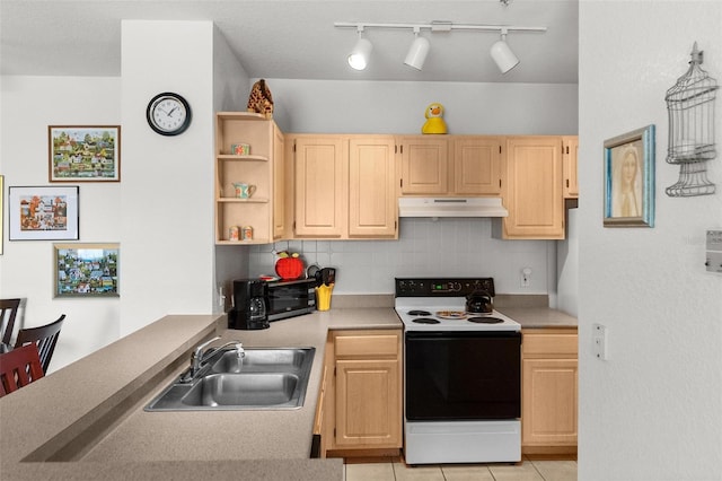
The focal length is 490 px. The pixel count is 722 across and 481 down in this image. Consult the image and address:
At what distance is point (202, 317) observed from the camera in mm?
2643

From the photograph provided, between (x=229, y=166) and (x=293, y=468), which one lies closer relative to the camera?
(x=293, y=468)

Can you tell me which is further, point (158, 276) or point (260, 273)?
point (260, 273)

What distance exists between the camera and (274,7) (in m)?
2.45

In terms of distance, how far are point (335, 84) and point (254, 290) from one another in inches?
67.1

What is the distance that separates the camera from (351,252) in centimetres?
368

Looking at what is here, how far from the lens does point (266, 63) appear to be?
10.8ft

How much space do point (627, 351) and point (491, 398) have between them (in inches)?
67.0

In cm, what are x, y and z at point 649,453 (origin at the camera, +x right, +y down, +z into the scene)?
(79, 58, 135)

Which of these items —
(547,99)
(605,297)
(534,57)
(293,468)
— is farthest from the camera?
(547,99)

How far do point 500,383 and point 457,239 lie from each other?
1122mm

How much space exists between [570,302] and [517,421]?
95 cm

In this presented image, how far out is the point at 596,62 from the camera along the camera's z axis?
161 cm

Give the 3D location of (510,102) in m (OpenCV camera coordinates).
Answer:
(1.13, -1.04, 3.71)

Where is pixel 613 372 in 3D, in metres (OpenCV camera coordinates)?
(0.78, 0.41, 1.52)

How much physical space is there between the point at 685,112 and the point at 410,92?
2625mm

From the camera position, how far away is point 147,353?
196 cm

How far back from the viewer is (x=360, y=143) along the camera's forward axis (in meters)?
3.38

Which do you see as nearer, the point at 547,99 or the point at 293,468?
the point at 293,468

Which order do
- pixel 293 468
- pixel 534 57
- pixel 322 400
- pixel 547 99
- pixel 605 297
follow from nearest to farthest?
pixel 293 468, pixel 605 297, pixel 322 400, pixel 534 57, pixel 547 99

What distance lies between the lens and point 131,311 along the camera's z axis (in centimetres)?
267

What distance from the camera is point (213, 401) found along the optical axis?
201 cm

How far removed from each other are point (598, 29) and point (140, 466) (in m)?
1.80
